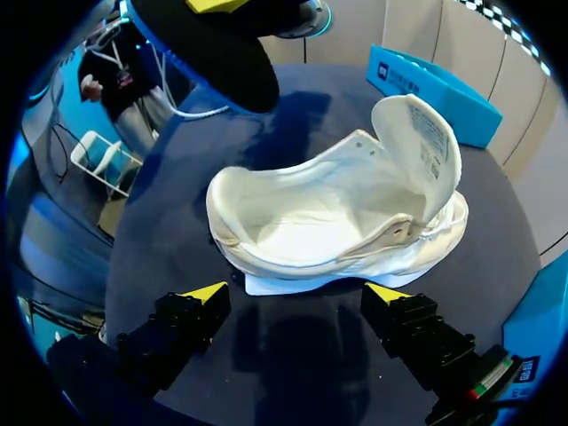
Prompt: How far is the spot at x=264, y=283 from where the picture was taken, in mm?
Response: It's 172 mm away.

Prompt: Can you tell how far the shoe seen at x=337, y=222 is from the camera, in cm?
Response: Estimated at 19.1 cm.

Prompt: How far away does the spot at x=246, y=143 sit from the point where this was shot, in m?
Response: Roughly 0.303 m from the viewpoint.

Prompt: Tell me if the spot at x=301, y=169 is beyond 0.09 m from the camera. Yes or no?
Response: Yes

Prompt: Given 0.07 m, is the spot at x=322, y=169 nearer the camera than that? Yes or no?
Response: No

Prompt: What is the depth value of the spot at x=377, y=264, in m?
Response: I'd say 0.129 m.

